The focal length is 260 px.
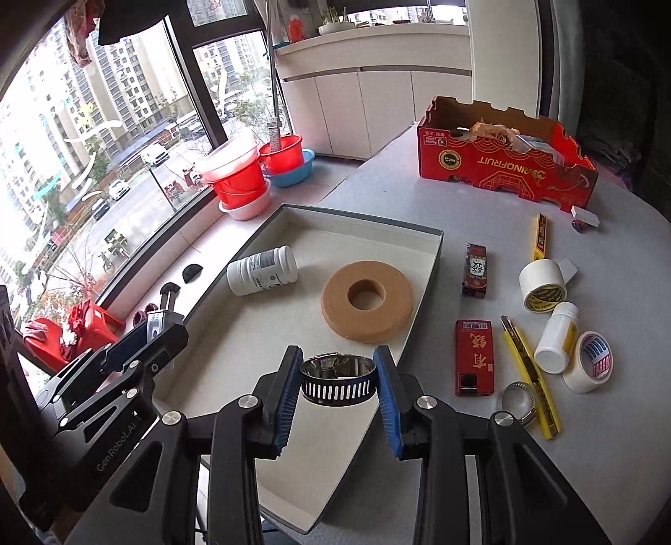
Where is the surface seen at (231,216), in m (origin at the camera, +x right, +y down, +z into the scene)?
(-0.610, -0.398, 1.342)

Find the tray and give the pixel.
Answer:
(432, 260)

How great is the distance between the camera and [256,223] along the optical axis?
51.55 inches

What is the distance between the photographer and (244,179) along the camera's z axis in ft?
3.865

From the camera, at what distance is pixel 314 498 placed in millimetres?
148

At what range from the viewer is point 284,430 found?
0.240 feet

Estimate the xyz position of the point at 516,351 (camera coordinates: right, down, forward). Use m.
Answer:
(0.154, 0.056, 0.181)

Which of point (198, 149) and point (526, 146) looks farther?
point (198, 149)

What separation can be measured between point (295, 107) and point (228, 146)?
0.594m

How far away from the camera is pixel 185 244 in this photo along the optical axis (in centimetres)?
131.8

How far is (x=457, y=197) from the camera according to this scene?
0.326 meters

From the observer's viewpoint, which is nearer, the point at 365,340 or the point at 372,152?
the point at 365,340

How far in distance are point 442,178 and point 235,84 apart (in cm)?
153.2

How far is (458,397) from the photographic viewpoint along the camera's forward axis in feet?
0.585

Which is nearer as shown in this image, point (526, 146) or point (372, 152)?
point (526, 146)

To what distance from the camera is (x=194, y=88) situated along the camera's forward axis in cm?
92.7

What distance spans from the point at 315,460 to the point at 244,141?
131.9 cm

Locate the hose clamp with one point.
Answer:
(337, 375)

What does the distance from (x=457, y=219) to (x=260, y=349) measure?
27.7 centimetres
